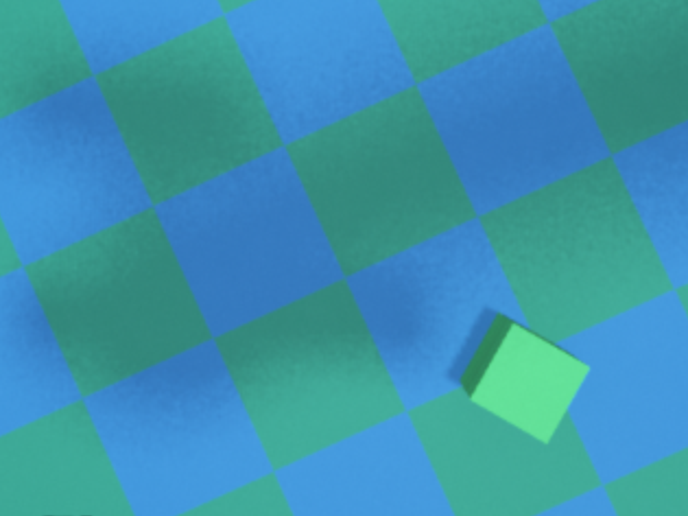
Prompt: what depth is the block at (523, 377) at
I need it in inches. Roughly is fine.
Response: 11

Prompt: Please tell me the depth of the point at (643, 497) as seen from the camera. I need it in inches. Roughly is fine.
Response: 12

Prompt: How far from the camera would you say the point at (291, 191) is, in inches? Roughly is fine.
Response: 12

Prompt: Tell me how far into the scene the point at (488, 447) sits, measured from the camera. I need it in inches. Roughly is fine.
Response: 12

Prompt: What depth does the camera see the point at (326, 274) at, in inches? Roughly is fine.
Response: 12

Prompt: Taking depth into account, what's the distance between the point at (392, 12) and the block at (523, 377), in inches? Roughly is fine.
Response: 5

Prompt: What's the distance from my viewpoint to the point at (392, 12), in inches? Roughly is fine.
Response: 12

Prompt: Distance of the point at (643, 497) relative to the point at (326, 274), in inches? Roughly is fine.
Response: 5

